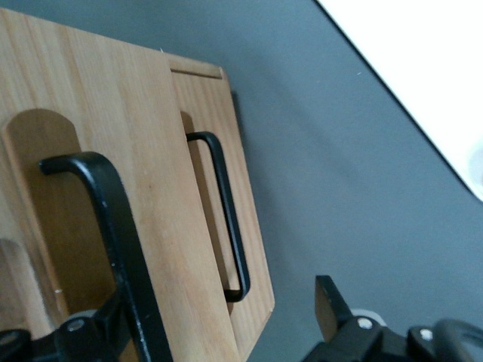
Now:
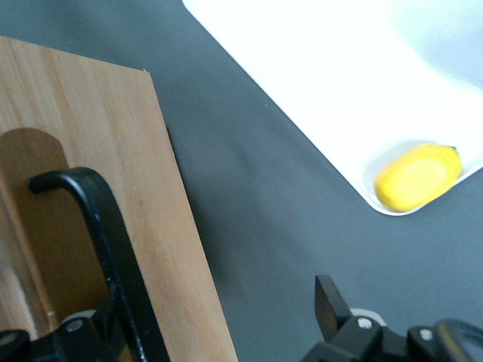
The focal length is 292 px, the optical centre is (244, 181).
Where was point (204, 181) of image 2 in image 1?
[274, 155]
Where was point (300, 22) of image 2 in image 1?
out of view
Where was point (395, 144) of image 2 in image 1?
out of view
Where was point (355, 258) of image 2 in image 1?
[442, 252]
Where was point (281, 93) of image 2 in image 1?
[382, 61]
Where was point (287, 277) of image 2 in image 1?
[358, 266]
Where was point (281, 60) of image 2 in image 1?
[388, 22]
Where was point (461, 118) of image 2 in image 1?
out of view
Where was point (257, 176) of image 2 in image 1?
[338, 153]
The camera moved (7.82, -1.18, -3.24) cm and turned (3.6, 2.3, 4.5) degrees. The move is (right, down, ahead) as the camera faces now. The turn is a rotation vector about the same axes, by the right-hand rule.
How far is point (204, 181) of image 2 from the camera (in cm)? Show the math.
Match in image 1: (274, 155)
Lens distortion: small
Without the rotation = (274, 155) rotated by (-3.6, -2.3, -4.5) degrees = (261, 172)
Shift in x = 261 − 204 = 57 px
Pixels from centre = 261 − 244 = 17 px
Depth = (focal length × move right − pixels from centre × move ahead) ÷ shift = (292 × 7.82 − 17 × (-3.24)) ÷ 57 = (2283.44 − (-55.08)) ÷ 57 = 2338.52 ÷ 57 = 41.0 cm
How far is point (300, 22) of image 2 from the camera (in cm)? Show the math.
Match in image 1: out of view, so can't triangulate
Estimated depth ≈ 32.6 cm
